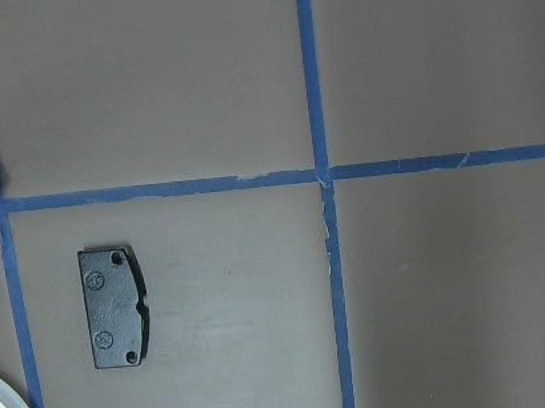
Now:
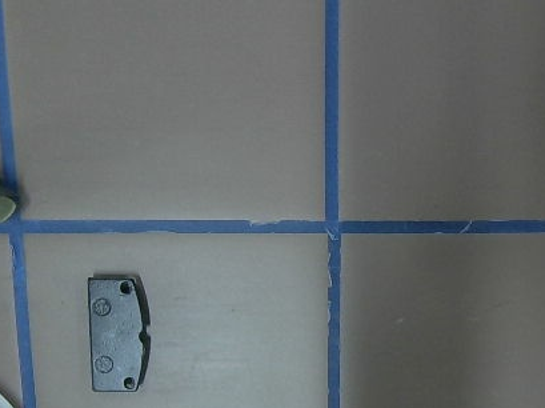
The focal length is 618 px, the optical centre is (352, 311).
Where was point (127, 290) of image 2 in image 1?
[118, 260]
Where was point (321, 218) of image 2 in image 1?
[311, 165]
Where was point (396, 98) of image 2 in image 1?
[376, 30]
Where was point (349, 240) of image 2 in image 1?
[342, 186]
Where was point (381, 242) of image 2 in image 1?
[376, 185]
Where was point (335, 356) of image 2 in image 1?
[339, 310]
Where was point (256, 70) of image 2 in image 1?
[227, 16]
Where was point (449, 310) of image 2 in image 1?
[454, 250]
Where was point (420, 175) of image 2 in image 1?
[409, 110]
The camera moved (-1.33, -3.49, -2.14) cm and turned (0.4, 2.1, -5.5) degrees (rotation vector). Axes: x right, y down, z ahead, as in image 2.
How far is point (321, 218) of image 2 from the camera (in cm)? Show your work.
Same point in image 1: (311, 165)
Lens distortion: small
Corrected for the turn = (311, 165) rotated by (-0.4, -2.1, 5.5) degrees = (302, 165)
Parallax in y = 165 - 218 = -53 px
Pixels from centre = 165 - 311 = -146 px
Depth = (focal length * move down - pixels from centre * move ahead) / parallax = (618 * (-3.49) - (-146) * (-2.14)) / (-53) = (-2156.82 - 312.44) / (-53) = -2469.26 / (-53) = 46.6 cm
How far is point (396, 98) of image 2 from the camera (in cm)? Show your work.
Same point in image 1: (376, 30)
Lens distortion: small
Corrected for the turn = (376, 30) rotated by (-0.4, -2.1, 5.5) degrees = (380, 38)
Parallax in y = 38 - 98 = -60 px
Pixels from centre = 38 - 311 = -273 px
Depth = (focal length * move down - pixels from centre * move ahead) / parallax = (618 * (-3.49) - (-273) * (-2.14)) / (-60) = (-2156.82 - 584.22) / (-60) = -2741.04 / (-60) = 45.7 cm
